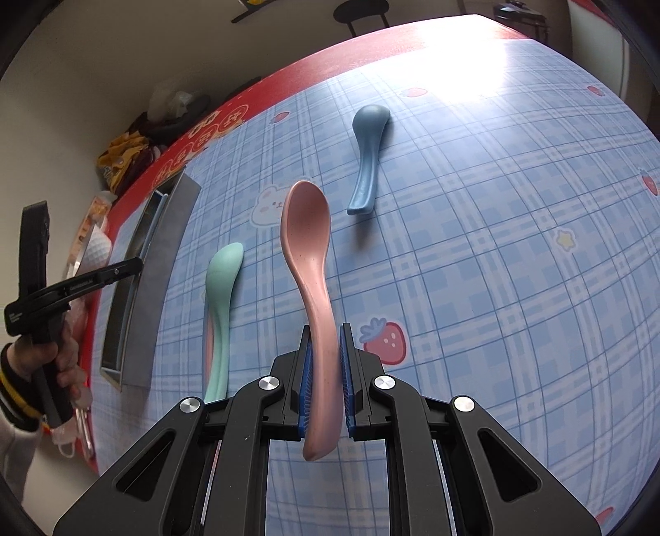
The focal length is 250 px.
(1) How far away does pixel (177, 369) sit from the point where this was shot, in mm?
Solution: Looks like 202 millimeters.
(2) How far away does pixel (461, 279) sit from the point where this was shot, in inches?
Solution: Roughly 5.1 inches from the viewpoint.
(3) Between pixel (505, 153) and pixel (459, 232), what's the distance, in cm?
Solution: Around 8.6 centimeters.
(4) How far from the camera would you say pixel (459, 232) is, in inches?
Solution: 5.5 inches.
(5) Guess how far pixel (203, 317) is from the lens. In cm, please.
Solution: About 21.0 centimeters from the camera.
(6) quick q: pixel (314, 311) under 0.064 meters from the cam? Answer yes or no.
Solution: No
